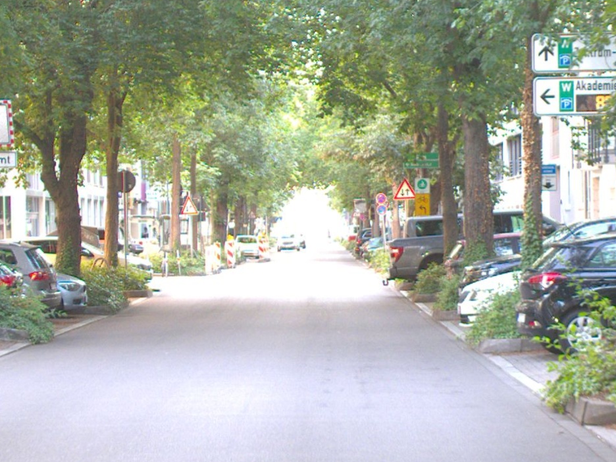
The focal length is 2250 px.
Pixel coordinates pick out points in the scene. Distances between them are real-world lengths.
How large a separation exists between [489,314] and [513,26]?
4.26 m

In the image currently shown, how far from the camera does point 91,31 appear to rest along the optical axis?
43683mm

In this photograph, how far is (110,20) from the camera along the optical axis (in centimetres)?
4510

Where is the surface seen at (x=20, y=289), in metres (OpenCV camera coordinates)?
(-4.46, 0.89, 35.05)

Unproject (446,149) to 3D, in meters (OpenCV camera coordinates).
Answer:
(3.77, -2.20, 61.37)

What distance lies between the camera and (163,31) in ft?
145

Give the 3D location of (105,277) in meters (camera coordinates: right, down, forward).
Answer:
(-4.42, 1.01, 49.42)

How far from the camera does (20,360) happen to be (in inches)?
1169

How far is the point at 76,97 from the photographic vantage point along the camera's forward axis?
49.1 meters

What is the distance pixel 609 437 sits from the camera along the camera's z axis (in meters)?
17.4

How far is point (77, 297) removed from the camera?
43.1m

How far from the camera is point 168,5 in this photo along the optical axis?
43311mm

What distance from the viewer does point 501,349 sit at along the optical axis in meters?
29.9
